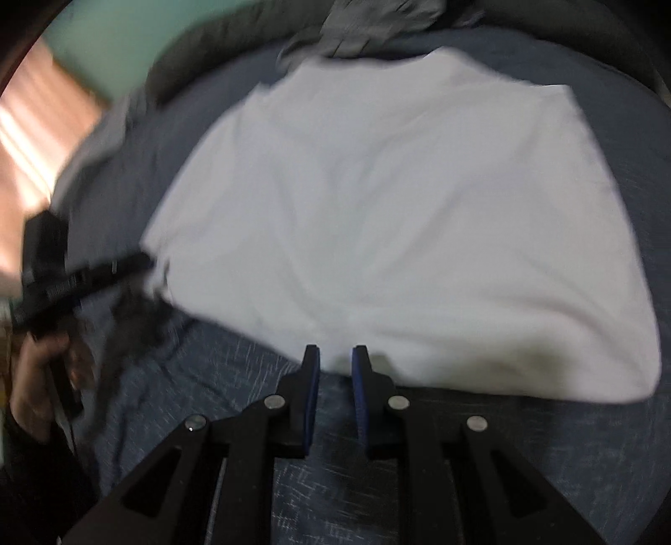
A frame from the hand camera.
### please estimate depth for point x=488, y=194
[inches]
Close to 6.1 inches.

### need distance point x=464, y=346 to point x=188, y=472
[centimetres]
My estimate is 13.7 centimetres.

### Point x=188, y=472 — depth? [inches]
1.9 inches or so.

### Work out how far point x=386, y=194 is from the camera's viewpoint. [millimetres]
Estimated at 178 millimetres.

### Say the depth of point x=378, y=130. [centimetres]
Estimated at 20.7 centimetres.

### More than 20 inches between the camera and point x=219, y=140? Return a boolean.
false

